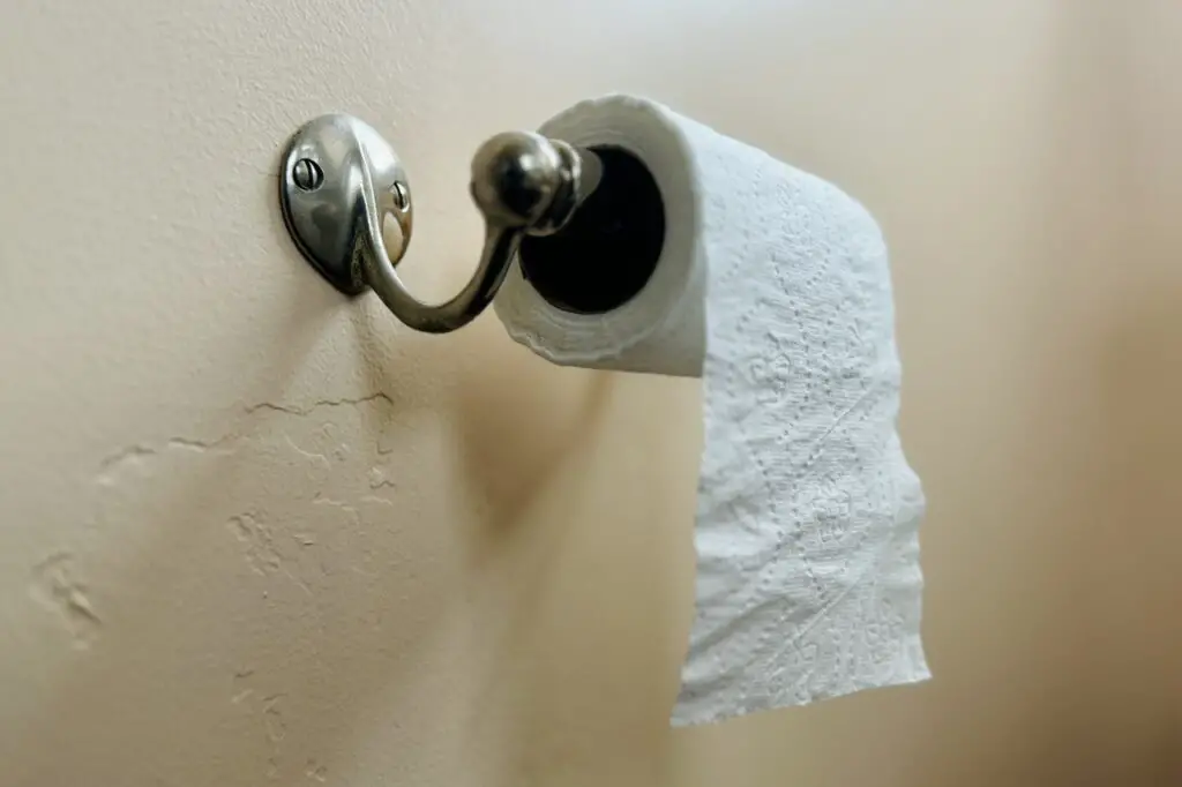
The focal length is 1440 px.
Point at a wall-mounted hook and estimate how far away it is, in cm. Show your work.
Position in the image: (379, 209)
Edges: (284, 214), (593, 188)
Size in the image = √((593 − 284)² + (214 − 188)²) = 310 px
Actual size ≈ 8.0 cm
Distance from the camera = focal length × actual size ÷ size in the image = 1440 × 8.0 ÷ 310 = 37.2 cm
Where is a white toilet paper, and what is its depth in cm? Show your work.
Position in the image: (765, 412)
Edges: (685, 119), (840, 691)
Size in the image = √((840 − 685)² + (691 − 119)²) = 593 px
Actual size ≈ 16.5 cm
Distance from the camera = focal length × actual size ÷ size in the image = 1440 × 16.5 ÷ 593 = 40.1 cm
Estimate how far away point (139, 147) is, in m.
0.336
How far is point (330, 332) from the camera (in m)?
0.378
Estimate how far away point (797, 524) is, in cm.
40.6
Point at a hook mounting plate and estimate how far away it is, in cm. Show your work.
Position in the image: (343, 196)
Edges: (331, 115), (354, 293)
Size in the image = √((354 − 331)² + (293 − 115)²) = 179 px
Actual size ≈ 4.6 cm
Distance from the camera = focal length × actual size ÷ size in the image = 1440 × 4.6 ÷ 179 = 37.0 cm
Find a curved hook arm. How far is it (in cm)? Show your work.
Position in the image: (507, 209)
Edges: (382, 299), (578, 152)
Size in the image = √((578 − 382)² + (299 − 152)²) = 245 px
Actual size ≈ 6.0 cm
Distance from the camera = focal length × actual size ÷ size in the image = 1440 × 6.0 ÷ 245 = 35.3 cm
